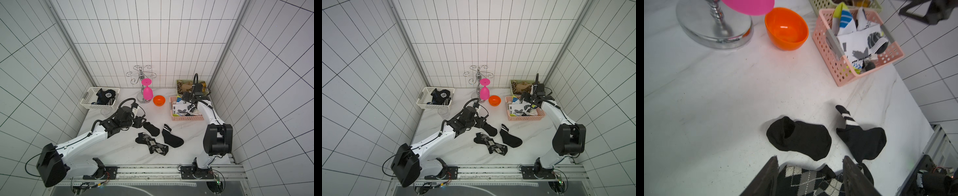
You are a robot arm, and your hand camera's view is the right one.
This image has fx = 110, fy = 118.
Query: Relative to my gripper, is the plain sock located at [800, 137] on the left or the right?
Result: left
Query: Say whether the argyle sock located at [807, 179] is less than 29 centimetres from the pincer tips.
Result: yes
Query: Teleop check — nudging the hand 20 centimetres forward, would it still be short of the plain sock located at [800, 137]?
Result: no
